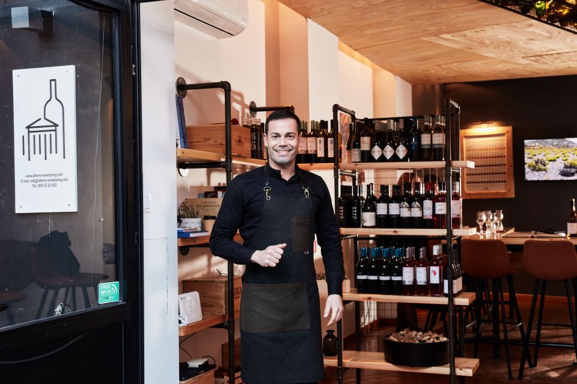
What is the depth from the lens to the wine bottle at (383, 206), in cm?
399.0
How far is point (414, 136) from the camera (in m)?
3.953
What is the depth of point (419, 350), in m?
3.818
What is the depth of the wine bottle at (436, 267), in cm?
386.5
